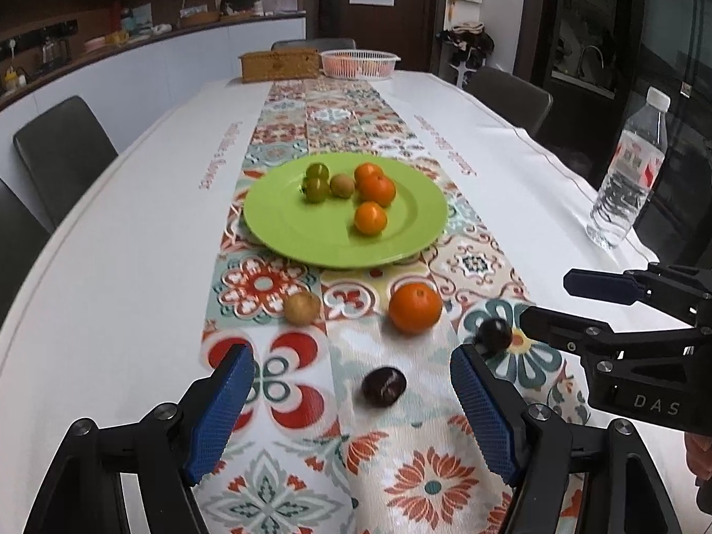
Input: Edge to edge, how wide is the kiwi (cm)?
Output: 3.0
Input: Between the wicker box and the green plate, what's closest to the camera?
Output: green plate
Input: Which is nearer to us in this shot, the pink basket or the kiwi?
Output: kiwi
